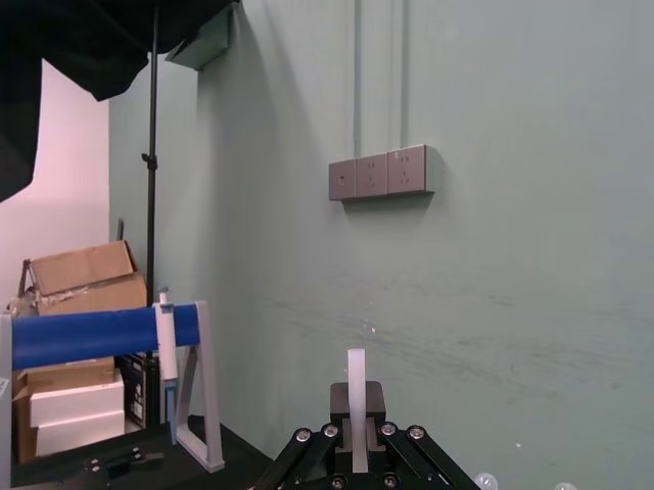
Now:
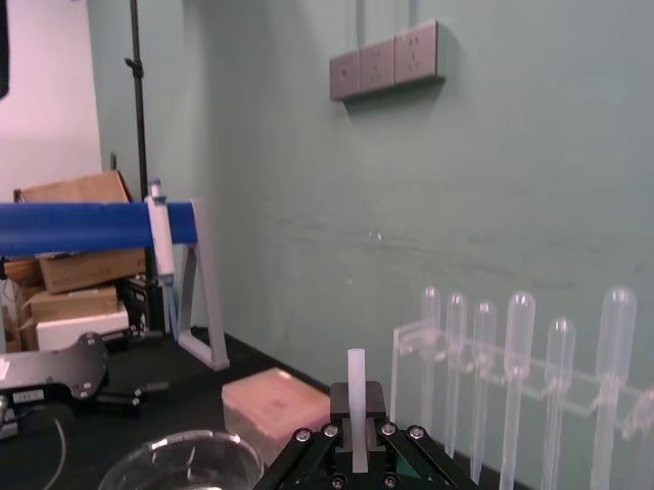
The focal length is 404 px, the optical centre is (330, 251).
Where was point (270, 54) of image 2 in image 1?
[275, 150]
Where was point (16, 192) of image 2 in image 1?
[26, 262]
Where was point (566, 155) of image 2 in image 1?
[544, 274]
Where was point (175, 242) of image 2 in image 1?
[178, 345]
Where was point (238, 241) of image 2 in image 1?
[238, 318]
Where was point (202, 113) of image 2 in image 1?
[209, 194]
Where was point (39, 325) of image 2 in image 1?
[33, 396]
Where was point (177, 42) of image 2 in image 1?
[189, 128]
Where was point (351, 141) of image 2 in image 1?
[347, 237]
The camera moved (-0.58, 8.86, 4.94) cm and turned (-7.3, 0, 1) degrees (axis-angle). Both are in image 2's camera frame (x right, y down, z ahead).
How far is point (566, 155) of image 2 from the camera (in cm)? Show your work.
Match in image 1: (544, 274)
Lens distortion: small
Corrected for the turn = (544, 274) rotated by (7.3, 0, -1) degrees = (544, 219)
Disparity in y = 219 − 155 = 64 px
Pixels from centre = 219 − 251 = -32 px
Depth = (focal length × move down − pixels from centre × move ahead) / disparity = (404 × 8.86 − (-32) × 4.94) / 64 = (3579.44 − (-158.08)) / 64 = 3737.52 / 64 = 58.4 cm
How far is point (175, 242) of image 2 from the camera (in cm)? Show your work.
Match in image 1: (178, 345)
Lens distortion: small
Corrected for the turn = (178, 345) rotated by (7.3, 0, -1) degrees = (182, 295)
Disparity in y = 295 − 242 = 53 px
Pixels from centre = 295 − 251 = 44 px
Depth = (focal length × move down − pixels from centre × move ahead) / disparity = (404 × 8.86 − 44 × 4.94) / 53 = (3579.44 − 217.36) / 53 = 3362.08 / 53 = 63.4 cm
